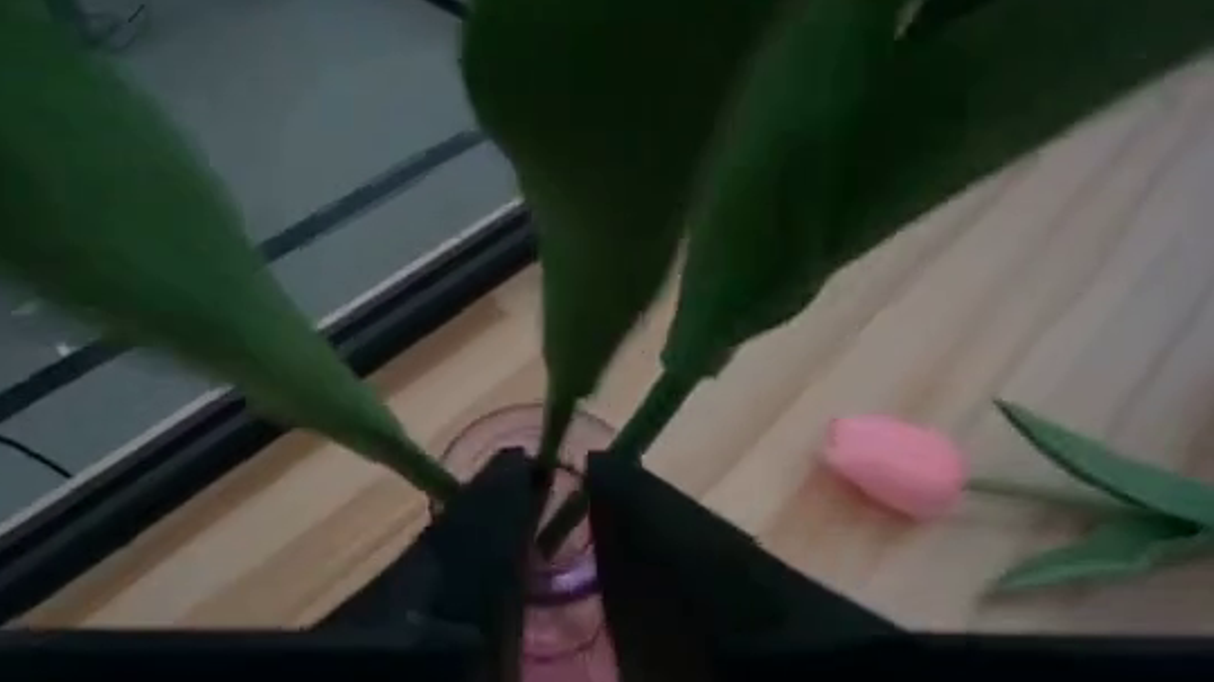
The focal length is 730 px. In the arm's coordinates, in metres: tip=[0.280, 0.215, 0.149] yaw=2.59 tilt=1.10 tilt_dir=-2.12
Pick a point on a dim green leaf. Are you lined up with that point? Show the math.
Dim green leaf: at (1136, 543)
Where the gripper would land if lowered vertically: below the image
Offset right in the image ≈ 0.204 m
Offset up in the image ≈ 0.062 m
Image right, in the arm's axes = (cos(yaw), sin(yaw)) = (cos(2.59), sin(2.59)) = (-0.852, 0.524)
Image up, in the arm's axes = (-sin(yaw), cos(yaw)) = (-0.524, -0.852)
Move = offset right × image right + offset up × image up = 0.204 × (-0.852, 0.524) + 0.062 × (-0.524, -0.852) = (-0.206, 0.054) m
Target = tip + move = (0.280, 0.215) + (-0.206, 0.054) = (0.074, 0.269) m
Distance to move = √((-0.206)² + 0.054²) = 0.213 m
Lined up (within 0.02 m)? 0.213 ≥ 0.02, so no
